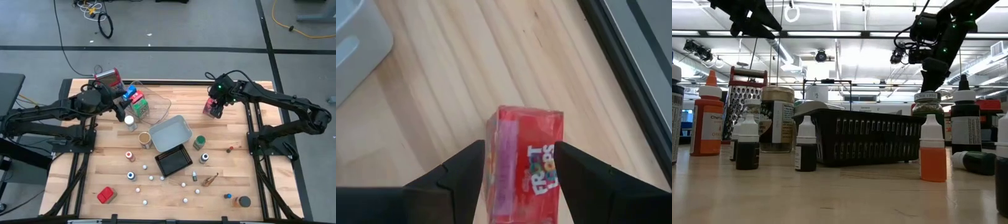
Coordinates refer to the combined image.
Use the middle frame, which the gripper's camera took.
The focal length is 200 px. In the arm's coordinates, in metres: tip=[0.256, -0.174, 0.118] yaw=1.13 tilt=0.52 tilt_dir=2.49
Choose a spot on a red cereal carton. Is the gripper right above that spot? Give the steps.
Red cereal carton: pixel (525, 161)
Spot straight below the gripper: (521, 147)
Offset right in the picture ≈ 0.003 m
Offset up in the picture ≈ -0.009 m
Picture right, in the arm's axes = (cos(yaw), sin(yaw)) = (cos(1.13), sin(1.13)) = (0.427, 0.904)
Picture up, in the arm's axes = (-sin(yaw), cos(yaw)) = (-0.904, 0.427)
Move = offset right × picture right + offset up × picture up = 0.003 × (0.427, 0.904) + (-0.009) × (-0.904, 0.427) = (0.009, -0.001) m
New position = tip + move = (0.256, -0.174) + (0.009, -0.001) = (0.265, -0.175) m
Distance to move = √(0.009² + (-0.001)²) = 0.009 m
Lined up (within 0.02 m)? 0.009 < 0.02, so yes
